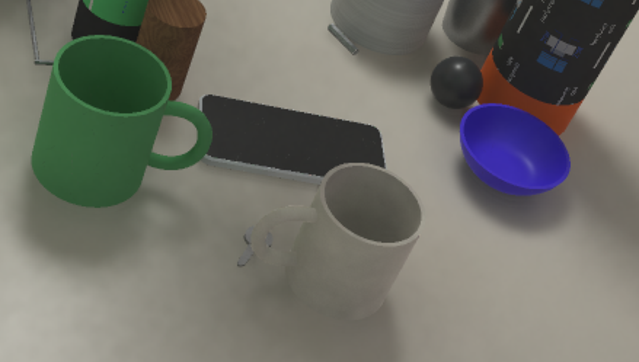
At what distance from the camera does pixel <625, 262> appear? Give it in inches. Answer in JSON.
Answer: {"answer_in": 39.8}
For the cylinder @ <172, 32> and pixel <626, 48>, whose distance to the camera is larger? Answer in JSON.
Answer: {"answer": "pixel <626, 48>"}
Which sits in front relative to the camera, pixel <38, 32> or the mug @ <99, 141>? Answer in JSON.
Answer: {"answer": "mug @ <99, 141>"}
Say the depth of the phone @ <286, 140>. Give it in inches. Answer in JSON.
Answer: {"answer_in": 38.3}
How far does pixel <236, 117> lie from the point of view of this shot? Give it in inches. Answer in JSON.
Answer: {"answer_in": 38.3}
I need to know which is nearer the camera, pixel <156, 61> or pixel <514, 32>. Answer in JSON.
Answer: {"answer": "pixel <156, 61>"}
